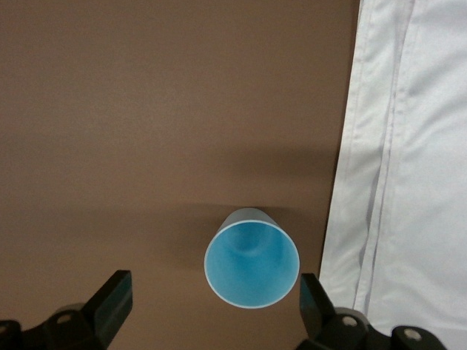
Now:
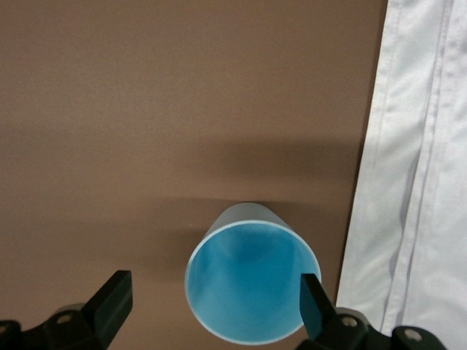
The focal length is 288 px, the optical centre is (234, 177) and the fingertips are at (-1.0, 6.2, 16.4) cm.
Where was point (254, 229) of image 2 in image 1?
[253, 227]
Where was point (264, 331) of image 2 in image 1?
[260, 300]
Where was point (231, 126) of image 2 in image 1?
[233, 136]
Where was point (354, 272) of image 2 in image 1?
[331, 262]
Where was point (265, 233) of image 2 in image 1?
[261, 231]
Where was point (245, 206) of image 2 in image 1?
[246, 210]
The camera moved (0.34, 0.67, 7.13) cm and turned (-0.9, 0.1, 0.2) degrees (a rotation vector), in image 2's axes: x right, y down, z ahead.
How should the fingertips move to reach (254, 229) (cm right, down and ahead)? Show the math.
Same point in image 1: (253, 227)
Lens distortion: small
Corrected for the turn = (253, 227) rotated by (0.9, -0.1, -0.2) degrees = (253, 222)
Parallax in y = 222 − 229 = -7 px, too small to triangulate
Depth by eye ≈ 24.1 cm
Right of the camera = (x − centre x) × depth ÷ focal length = (254 − 234) × 24.1 ÷ 288 = 1.7 cm
Down from the camera = (y − centre y) × depth ÷ focal length = (229 − 177) × 24.1 ÷ 288 = 4.4 cm
Offset = (right, down, depth) − fingertips = (1.7, 4.4, 24.1) − (-1.0, 6.2, 16.4) = (2.7, -1.8, 7.7) cm
Is that point where the fingertips would close? no
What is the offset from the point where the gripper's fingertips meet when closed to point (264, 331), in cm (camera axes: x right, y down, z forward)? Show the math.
Same point in image 1: (260, 300)
Lens distortion: small
Corrected for the turn = (260, 300) rotated by (0.9, -0.1, -0.2) degrees = (260, 295)
Parallax in y = 295 − 331 = -36 px
Pixels from centre = 295 − 177 = 118 px
Depth = (focal length × move down − pixels from centre × move ahead) ÷ parallax = (288 × 0.67 − 118 × 7.13) ÷ (-36) = (192.96 − 841.34) ÷ (-36) = -648.38 ÷ (-36) = 18.0 cm
Right of the camera = (x − centre x) × depth ÷ focal length = (264 − 234) × 18.0 ÷ 288 = 1.9 cm
Down from the camera = (y − centre y) × depth ÷ focal length = (331 − 177) × 18.0 ÷ 288 = 9.6 cm
Offset = (right, down, depth) − fingertips = (1.9, 9.6, 18.0) − (-1.0, 6.2, 16.4) = (2.9, 3.4, 1.6) cm
Is that point where the fingertips would close? no
